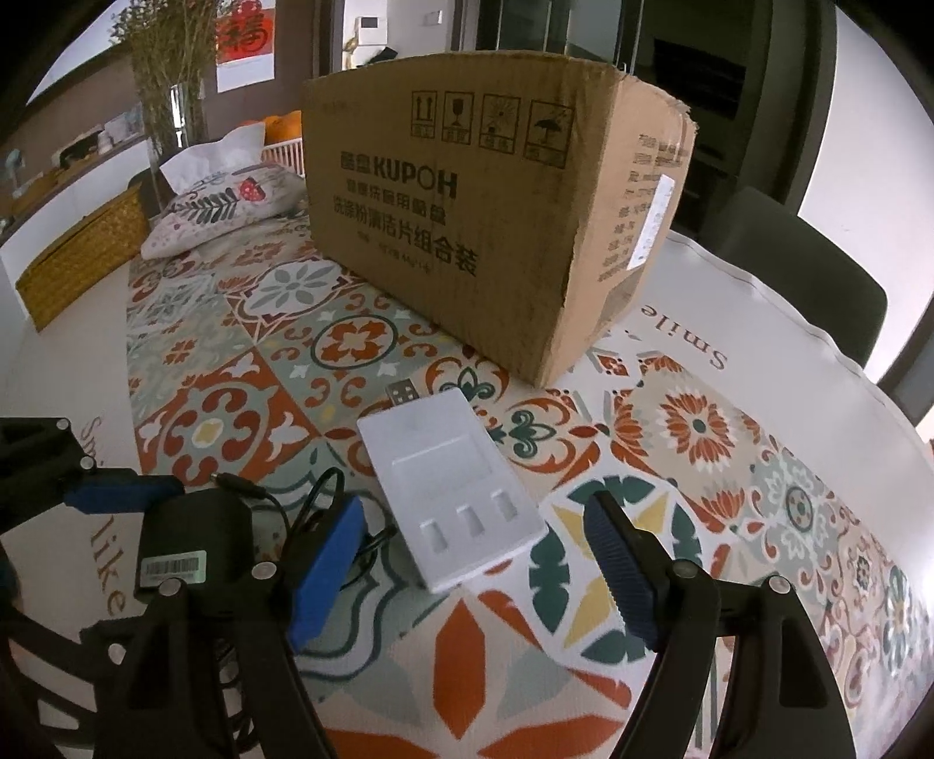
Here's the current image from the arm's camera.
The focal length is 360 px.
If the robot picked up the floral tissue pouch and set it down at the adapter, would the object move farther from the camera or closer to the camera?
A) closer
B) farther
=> A)
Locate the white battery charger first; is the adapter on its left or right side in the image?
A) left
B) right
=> A)
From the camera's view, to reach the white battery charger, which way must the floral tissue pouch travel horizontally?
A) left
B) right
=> B)
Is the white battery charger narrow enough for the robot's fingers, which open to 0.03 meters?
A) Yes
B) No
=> B)
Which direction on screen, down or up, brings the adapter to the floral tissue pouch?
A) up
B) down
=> A)
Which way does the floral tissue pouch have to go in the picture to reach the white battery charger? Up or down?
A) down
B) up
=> A)
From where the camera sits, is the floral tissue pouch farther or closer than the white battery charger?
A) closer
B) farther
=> B)
